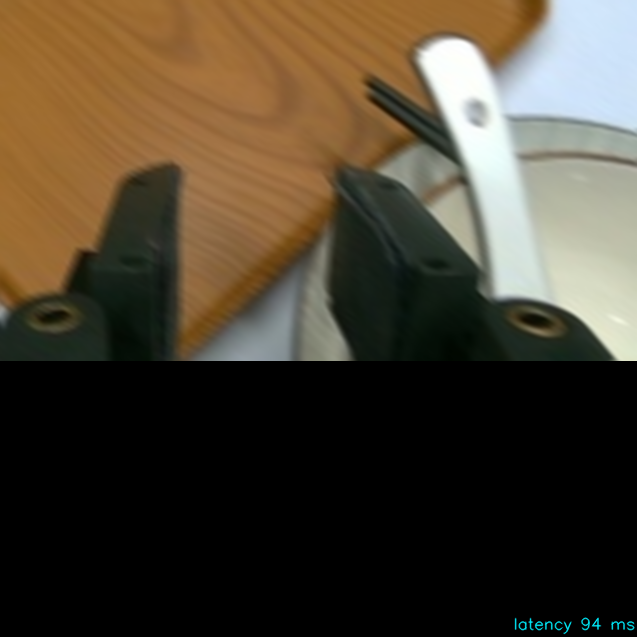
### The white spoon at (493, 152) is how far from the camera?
15.3 cm.

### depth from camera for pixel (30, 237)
19.7 cm.

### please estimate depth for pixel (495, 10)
30.3 cm.

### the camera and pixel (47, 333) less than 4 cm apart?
No.

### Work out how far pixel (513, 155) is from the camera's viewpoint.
15.5 cm.

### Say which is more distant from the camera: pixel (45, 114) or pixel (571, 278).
Pixel (45, 114).

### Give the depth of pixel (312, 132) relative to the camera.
24.4 cm.

